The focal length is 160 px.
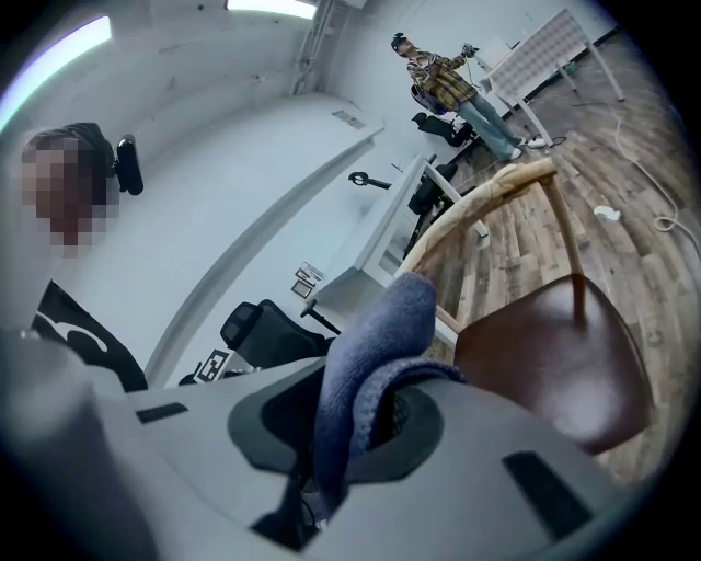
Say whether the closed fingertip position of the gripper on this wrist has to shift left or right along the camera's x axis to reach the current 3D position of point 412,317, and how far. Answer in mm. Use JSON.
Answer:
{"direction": "right", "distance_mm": 40}

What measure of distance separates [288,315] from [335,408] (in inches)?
52.32

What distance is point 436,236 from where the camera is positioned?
0.302 meters

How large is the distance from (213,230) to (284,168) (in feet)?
3.125

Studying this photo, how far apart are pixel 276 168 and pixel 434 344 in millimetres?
2041

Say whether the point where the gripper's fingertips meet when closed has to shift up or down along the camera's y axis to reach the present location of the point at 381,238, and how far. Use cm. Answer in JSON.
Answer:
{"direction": "up", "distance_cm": 19.9}

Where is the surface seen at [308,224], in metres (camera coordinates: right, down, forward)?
(-0.325, -0.554, 1.556)

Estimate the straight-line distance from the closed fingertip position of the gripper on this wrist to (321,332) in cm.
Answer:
133.3

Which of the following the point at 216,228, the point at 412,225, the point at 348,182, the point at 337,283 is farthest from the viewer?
the point at 412,225

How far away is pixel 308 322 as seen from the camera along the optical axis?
1.352 metres

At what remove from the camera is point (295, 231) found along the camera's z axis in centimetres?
149.0

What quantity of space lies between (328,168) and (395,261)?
4.580 feet

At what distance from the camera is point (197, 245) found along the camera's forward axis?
3.376ft

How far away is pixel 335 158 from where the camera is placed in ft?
5.879

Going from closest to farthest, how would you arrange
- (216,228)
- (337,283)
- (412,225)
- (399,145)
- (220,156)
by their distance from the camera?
(337,283) → (216,228) → (220,156) → (412,225) → (399,145)

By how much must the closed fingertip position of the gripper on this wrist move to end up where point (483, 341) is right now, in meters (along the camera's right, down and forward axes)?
(0.346, 0.092, 0.205)

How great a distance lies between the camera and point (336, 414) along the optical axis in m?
0.073

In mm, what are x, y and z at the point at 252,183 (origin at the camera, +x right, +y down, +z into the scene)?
(-829, -906, 1307)

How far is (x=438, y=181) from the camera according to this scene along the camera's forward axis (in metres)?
0.899

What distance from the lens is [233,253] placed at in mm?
1217

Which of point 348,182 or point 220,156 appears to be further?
point 348,182

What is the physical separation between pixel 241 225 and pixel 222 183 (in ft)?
1.710

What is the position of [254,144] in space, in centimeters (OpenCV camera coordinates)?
(-97.2, -153.1, 141.3)

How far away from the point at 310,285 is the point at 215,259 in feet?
2.610

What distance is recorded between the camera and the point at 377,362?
0.072 meters

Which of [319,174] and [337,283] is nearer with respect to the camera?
[337,283]

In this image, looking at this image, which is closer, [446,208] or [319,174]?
[446,208]
